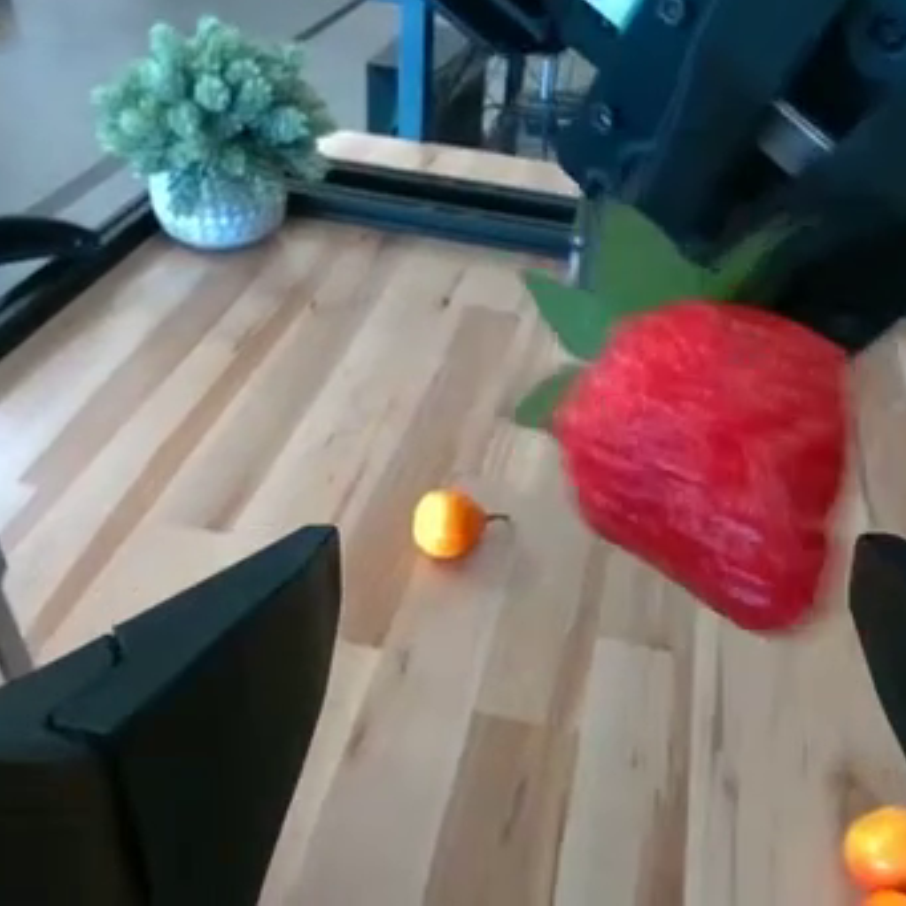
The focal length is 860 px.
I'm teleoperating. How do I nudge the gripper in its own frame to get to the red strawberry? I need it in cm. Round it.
Right: 1 cm, up: 3 cm and back: 2 cm.
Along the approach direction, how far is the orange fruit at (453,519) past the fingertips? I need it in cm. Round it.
27 cm.
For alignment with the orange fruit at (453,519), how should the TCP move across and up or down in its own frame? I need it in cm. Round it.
Left: 4 cm and down: 12 cm.
